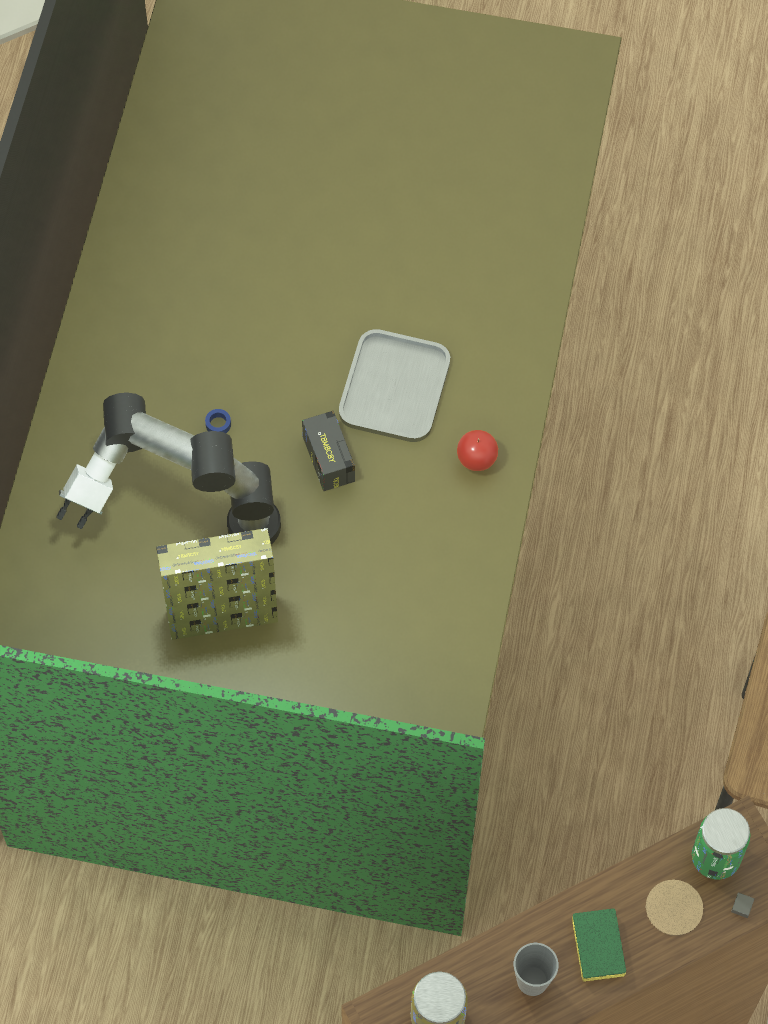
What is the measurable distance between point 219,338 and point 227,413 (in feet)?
0.579

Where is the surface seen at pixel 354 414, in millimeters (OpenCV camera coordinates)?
(-56, -186, 4987)

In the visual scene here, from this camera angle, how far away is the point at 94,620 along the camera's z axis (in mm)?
4800

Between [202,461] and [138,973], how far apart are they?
1.355m

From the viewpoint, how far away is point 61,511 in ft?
15.638

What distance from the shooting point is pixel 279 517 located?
4.858 meters

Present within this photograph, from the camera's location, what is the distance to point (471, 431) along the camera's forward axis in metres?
4.910

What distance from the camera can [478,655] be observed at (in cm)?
477.5

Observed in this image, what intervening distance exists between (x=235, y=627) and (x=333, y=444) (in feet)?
1.289

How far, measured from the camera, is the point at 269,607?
4.734 m

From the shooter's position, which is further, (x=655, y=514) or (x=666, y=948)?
(x=655, y=514)

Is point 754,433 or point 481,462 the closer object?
point 481,462

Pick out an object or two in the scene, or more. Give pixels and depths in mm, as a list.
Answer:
- tray (394, 385): 5015 mm

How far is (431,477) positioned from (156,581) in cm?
55.4

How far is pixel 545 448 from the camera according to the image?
5973 millimetres

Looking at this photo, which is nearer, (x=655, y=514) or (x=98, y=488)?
(x=98, y=488)

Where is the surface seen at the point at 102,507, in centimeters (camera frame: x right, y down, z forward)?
(-51.2, -0.8, 475.9)

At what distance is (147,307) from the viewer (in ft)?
16.699
